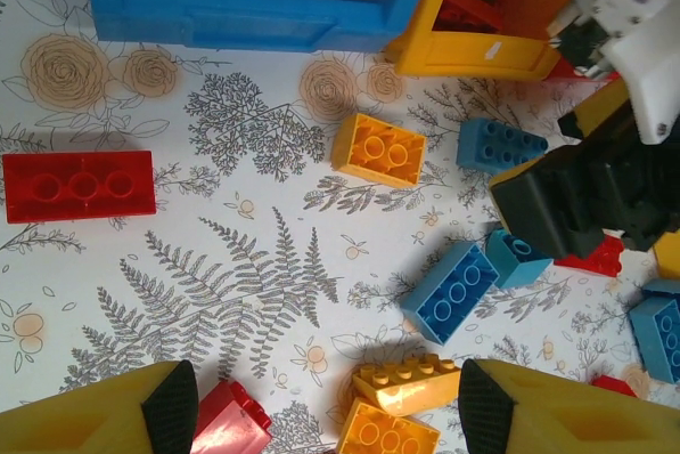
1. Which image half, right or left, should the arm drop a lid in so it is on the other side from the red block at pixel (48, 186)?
right
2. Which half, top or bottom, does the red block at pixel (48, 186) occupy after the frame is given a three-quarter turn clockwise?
bottom
